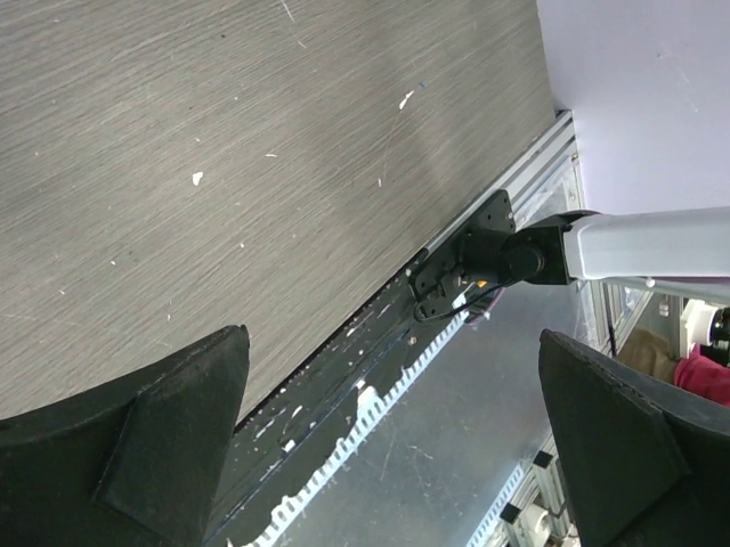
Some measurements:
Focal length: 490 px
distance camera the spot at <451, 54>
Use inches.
20.9 inches
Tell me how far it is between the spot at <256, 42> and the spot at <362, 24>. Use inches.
4.5 inches
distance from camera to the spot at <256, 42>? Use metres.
0.382 metres
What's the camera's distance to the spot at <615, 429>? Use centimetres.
9.2 centimetres
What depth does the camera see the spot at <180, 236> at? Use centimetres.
37.0 centimetres
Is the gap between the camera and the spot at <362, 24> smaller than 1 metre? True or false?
True
